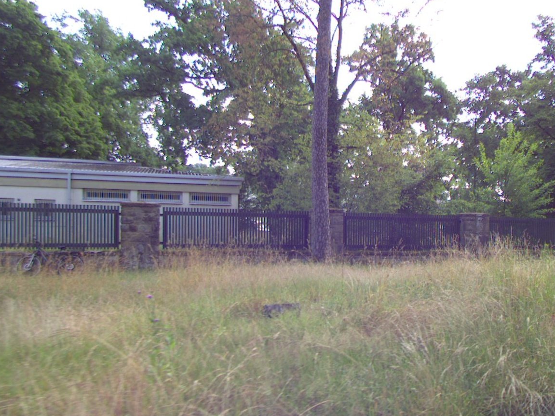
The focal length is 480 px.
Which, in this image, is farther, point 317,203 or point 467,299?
point 317,203

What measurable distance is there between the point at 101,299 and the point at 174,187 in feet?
54.5

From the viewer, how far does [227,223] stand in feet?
80.6

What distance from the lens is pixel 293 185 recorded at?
20647 millimetres

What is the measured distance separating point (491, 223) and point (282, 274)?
41.8 feet

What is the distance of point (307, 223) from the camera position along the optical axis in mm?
17988

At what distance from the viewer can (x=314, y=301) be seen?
22.9 ft

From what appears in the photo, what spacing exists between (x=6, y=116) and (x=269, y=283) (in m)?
29.6

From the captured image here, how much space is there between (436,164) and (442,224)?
284 centimetres

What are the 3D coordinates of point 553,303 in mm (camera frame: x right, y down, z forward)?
(3733, 1244, 6057)

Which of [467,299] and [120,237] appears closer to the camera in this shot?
[467,299]

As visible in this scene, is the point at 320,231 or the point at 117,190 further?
the point at 117,190

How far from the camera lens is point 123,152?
48.9 m

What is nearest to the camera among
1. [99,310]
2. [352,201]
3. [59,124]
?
[99,310]

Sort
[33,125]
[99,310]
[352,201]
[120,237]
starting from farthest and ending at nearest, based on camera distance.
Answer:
[33,125], [352,201], [120,237], [99,310]

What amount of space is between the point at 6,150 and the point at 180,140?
536 inches

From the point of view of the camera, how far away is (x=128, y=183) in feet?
77.9

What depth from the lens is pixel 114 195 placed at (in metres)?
27.2

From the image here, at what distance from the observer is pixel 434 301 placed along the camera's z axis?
676 centimetres

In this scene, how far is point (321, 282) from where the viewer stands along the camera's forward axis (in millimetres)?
8197

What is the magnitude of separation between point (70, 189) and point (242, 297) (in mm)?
19203

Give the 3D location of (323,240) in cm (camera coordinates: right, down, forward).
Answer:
(150, 102, 1539)

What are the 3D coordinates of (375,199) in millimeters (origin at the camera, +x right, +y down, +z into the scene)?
(4635, -384, 22240)
